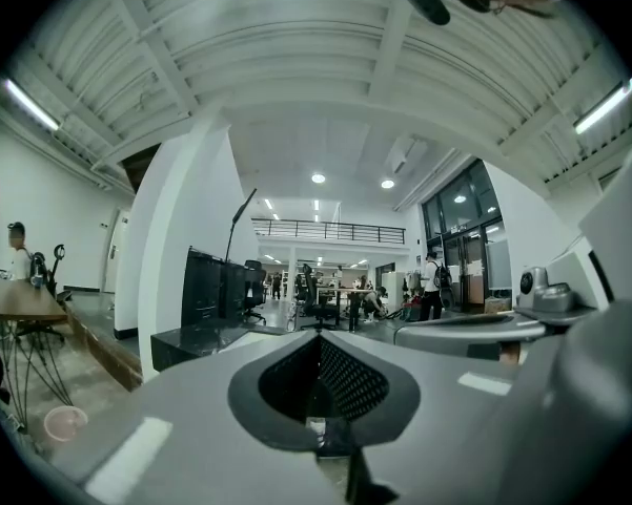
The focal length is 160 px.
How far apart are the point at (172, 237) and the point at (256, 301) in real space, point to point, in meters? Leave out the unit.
2.02
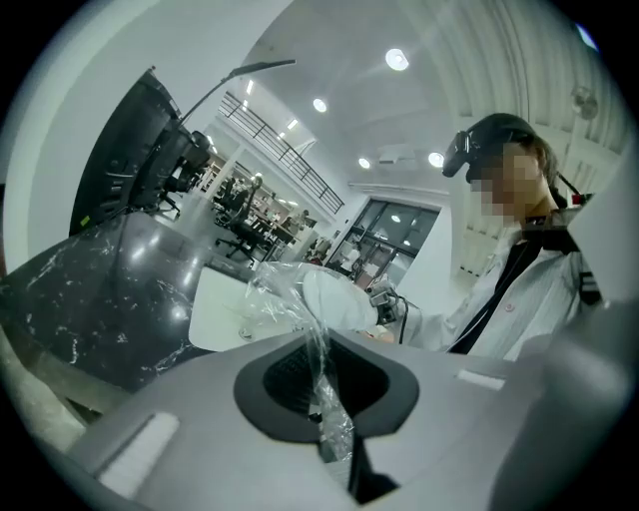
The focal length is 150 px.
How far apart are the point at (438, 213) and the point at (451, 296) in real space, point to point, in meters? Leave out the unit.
3.07
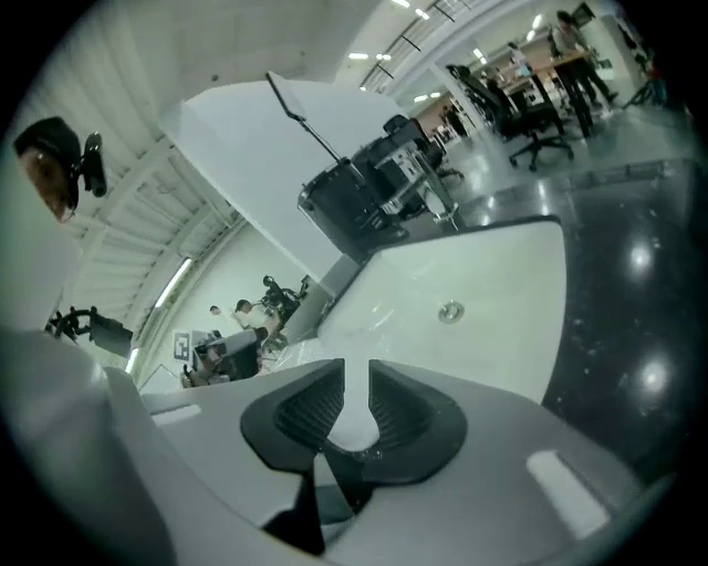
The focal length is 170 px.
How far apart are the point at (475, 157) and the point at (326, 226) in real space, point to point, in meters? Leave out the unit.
2.72
